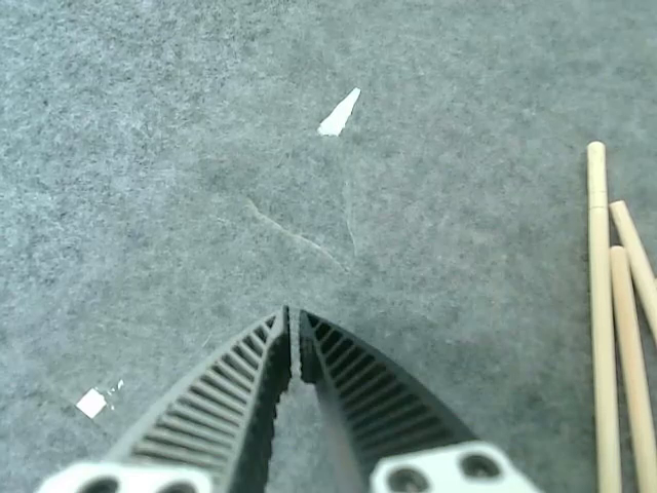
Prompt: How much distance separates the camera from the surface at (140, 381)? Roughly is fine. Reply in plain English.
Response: From the viewpoint of this photo, the surface at (140, 381) is 15 centimeters away.

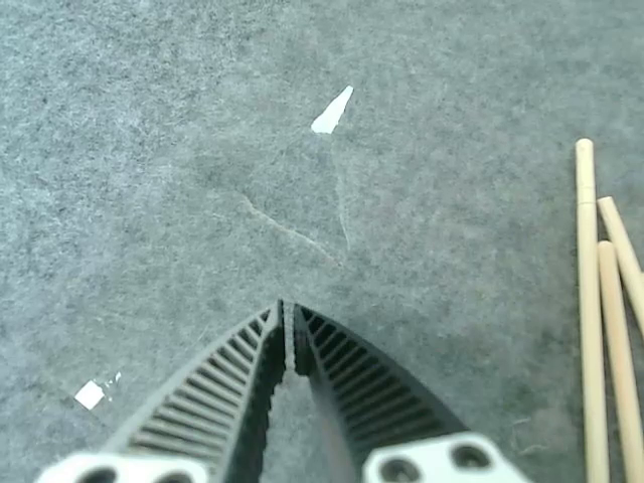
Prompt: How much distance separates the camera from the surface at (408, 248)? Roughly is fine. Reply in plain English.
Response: From the viewpoint of this photo, the surface at (408, 248) is 16 centimeters away.

